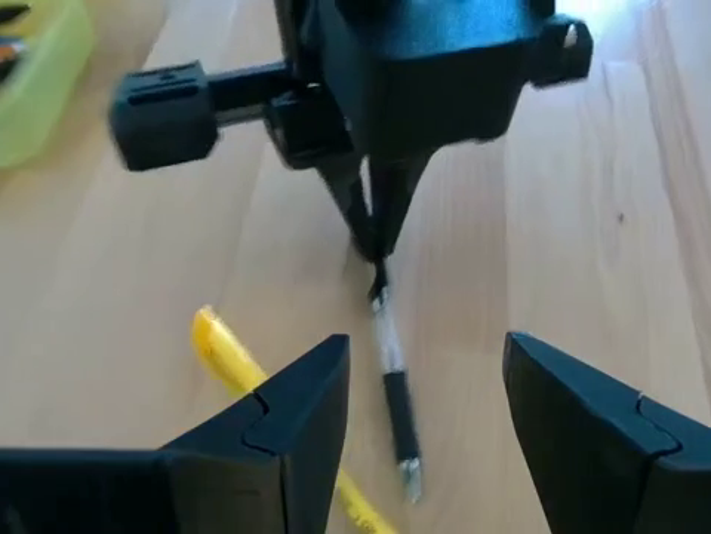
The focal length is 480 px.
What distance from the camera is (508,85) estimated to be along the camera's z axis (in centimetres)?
13.0

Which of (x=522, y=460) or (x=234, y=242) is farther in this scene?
(x=234, y=242)

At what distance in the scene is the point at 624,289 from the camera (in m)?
0.242

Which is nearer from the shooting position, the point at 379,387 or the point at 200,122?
the point at 200,122

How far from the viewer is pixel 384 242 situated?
0.237 m

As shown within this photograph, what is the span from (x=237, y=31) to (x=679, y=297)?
1.045ft

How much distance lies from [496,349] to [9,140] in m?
0.276

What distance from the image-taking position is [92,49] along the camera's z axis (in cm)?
32.0

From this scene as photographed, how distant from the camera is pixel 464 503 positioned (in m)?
0.196

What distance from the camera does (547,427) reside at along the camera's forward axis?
0.259 feet

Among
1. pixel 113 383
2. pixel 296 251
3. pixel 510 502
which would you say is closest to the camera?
pixel 510 502

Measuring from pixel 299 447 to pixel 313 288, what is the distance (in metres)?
0.171

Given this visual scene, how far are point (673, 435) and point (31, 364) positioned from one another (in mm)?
253

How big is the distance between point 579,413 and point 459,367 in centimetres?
15.9

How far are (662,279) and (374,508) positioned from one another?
18.6 centimetres

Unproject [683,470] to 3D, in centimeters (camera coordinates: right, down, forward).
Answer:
(3.3, 2.1, 4.7)

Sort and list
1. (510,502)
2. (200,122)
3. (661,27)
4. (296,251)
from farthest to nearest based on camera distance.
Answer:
(661,27) > (296,251) > (510,502) > (200,122)

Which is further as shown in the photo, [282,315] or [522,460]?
[282,315]

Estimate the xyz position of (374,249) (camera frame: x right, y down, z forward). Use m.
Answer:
(0.009, -0.008, 0.241)

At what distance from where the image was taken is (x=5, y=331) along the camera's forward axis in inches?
9.09

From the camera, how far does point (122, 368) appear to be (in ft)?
0.730

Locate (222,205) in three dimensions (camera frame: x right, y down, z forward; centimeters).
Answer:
(-7.2, -3.4, 26.5)

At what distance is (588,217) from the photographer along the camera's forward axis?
0.862 ft
